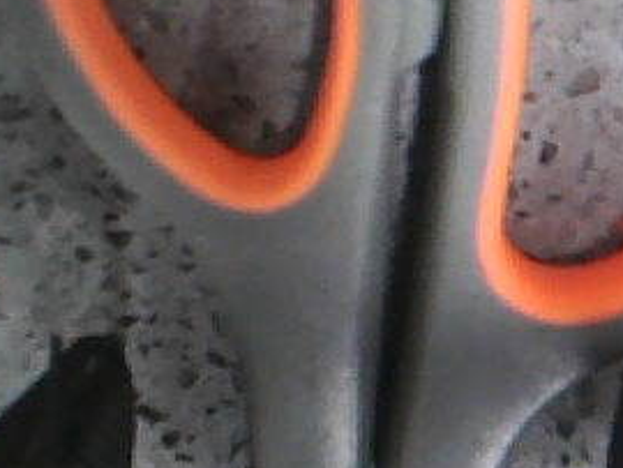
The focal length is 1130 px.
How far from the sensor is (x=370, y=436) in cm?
12.9

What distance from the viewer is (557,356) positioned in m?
0.121

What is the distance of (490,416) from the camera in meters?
0.124

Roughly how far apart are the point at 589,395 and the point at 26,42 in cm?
7.5

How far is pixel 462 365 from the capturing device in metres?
0.122

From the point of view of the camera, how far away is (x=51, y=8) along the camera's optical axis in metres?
0.111

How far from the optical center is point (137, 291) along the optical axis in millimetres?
135

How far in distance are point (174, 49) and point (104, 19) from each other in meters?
0.010

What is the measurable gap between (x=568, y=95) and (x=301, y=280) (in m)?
0.035

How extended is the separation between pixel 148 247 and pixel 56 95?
0.023 meters

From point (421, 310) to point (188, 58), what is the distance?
0.037m

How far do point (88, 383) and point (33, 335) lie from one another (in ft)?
0.115

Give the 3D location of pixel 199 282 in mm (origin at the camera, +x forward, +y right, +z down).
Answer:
(134, -13, 5)

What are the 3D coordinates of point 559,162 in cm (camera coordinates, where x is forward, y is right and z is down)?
(12.5, 2.7, -0.8)

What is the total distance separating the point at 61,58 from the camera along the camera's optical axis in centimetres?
11.4

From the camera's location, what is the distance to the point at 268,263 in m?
0.120

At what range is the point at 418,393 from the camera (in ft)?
0.407

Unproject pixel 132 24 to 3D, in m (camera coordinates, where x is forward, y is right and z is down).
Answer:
(0.122, -0.019, -0.023)
